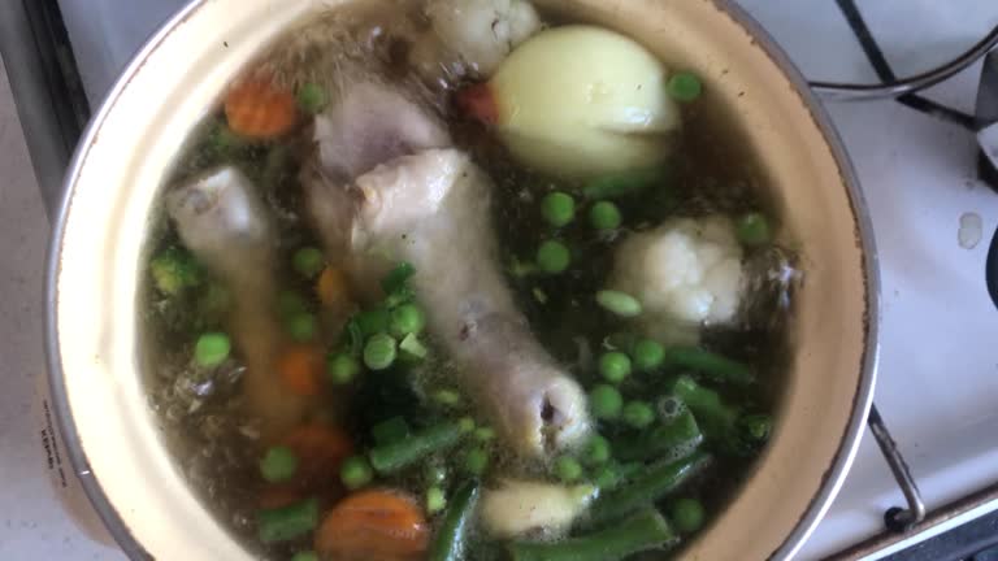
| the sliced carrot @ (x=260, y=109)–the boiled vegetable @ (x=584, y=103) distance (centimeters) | 9.3 |
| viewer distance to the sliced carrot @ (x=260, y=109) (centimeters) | 41.0 |
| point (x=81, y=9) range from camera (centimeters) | 42.3 |
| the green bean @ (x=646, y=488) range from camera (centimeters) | 38.7 |
